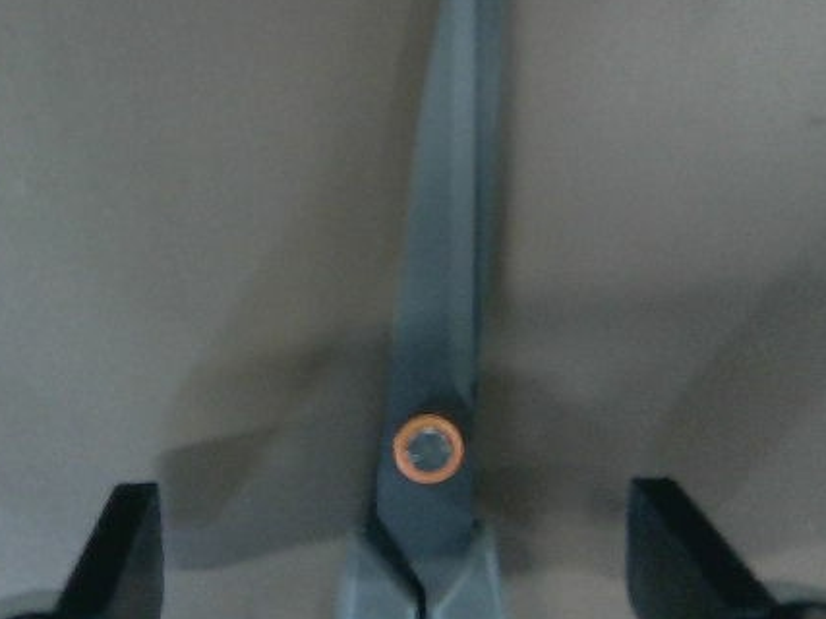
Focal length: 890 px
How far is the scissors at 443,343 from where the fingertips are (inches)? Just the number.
1.6
